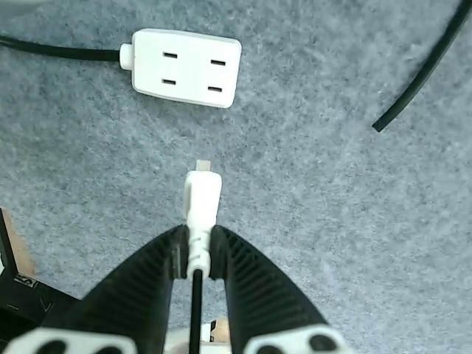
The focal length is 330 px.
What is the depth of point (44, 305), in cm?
26.4
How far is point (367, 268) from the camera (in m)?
0.243
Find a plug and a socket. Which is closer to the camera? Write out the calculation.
Plug: pixel (200, 195), depth: about 13.4 cm
Socket: pixel (185, 68), depth: about 16.5 cm
Depths: 13.4 < 16.5
Closer to the camera: plug
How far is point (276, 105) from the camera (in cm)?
18.8
